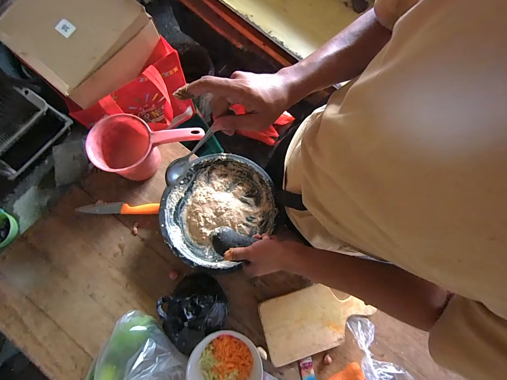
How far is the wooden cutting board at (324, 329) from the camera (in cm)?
56.9
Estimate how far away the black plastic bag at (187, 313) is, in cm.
51.9
